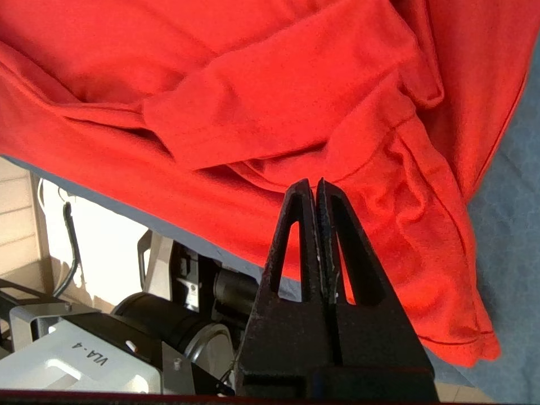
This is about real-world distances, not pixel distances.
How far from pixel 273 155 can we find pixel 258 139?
0.039 feet

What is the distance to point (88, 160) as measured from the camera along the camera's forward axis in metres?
0.305

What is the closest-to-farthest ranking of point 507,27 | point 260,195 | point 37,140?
point 507,27 < point 260,195 < point 37,140

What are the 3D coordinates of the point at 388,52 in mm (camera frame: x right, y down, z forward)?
(53, -67, 159)

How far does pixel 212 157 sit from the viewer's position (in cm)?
22.0

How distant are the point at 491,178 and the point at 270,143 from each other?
0.114 meters

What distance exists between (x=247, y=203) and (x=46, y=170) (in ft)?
0.772

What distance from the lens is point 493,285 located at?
0.618 ft

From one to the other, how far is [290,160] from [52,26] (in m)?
0.224

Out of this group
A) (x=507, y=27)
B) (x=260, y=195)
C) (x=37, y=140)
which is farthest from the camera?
(x=37, y=140)

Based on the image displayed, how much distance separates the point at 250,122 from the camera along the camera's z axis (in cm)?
20.6

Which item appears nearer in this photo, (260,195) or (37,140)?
(260,195)

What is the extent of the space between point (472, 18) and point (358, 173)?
0.261 ft

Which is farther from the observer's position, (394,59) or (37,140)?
(37,140)

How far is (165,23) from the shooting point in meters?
0.235

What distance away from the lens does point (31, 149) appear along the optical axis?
13.74 inches

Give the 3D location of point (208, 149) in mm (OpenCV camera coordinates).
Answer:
(-37, -32, 219)

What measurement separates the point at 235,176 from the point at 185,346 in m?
0.412

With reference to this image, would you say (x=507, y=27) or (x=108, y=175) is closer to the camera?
(x=507, y=27)

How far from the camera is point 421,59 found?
155mm

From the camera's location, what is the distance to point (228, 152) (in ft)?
0.700

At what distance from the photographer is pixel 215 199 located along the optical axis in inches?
9.61

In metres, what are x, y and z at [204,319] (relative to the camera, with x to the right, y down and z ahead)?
(-0.109, 0.196, 0.606)
